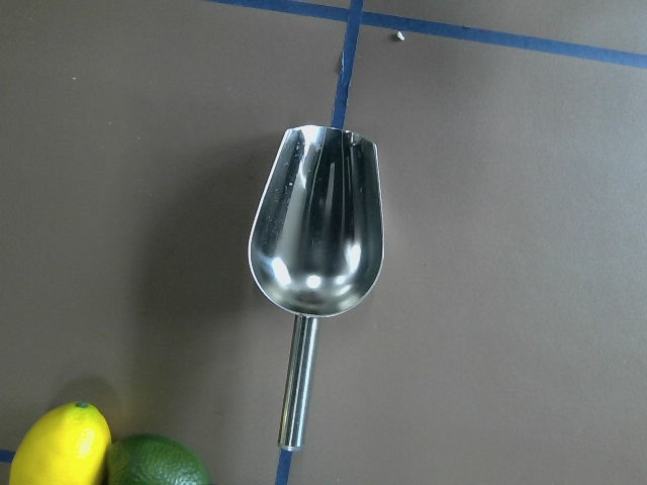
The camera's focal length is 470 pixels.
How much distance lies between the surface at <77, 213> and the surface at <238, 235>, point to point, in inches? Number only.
5.2
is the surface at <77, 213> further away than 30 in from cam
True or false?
False.
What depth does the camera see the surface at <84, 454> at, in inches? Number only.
13.5
